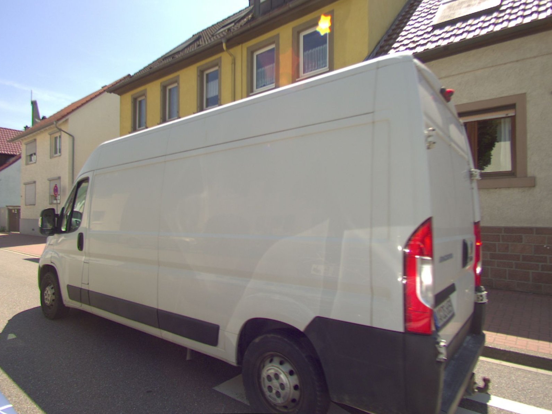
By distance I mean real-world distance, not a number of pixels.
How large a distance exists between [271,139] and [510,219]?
1.49 meters

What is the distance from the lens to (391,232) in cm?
192

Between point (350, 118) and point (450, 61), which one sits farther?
point (350, 118)

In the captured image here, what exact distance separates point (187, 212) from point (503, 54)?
2308 millimetres

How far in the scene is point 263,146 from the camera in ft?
8.27

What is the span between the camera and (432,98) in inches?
73.6

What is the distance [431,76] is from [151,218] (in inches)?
98.7

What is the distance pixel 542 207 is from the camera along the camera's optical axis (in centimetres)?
156

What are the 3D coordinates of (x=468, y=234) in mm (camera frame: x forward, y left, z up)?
(1716, -911, -124)

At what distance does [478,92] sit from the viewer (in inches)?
68.9

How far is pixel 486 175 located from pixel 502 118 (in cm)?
27

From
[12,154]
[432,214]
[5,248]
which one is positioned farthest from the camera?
[12,154]

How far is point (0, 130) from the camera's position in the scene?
32350mm

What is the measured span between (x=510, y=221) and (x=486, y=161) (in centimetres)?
29

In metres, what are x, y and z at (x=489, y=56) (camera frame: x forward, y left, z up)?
(1.76, -1.03, 0.71)

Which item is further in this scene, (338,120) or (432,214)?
(338,120)

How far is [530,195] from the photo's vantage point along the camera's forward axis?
1.60 meters

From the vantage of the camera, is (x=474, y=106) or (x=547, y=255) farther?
(x=474, y=106)

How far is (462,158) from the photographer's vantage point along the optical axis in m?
1.76

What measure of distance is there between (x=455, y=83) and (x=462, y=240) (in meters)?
0.77

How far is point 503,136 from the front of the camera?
167cm

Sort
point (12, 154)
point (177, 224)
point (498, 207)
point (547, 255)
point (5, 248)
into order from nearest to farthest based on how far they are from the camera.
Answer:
point (547, 255), point (498, 207), point (177, 224), point (5, 248), point (12, 154)

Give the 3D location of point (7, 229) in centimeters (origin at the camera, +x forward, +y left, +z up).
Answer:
(2539, 2099, -171)
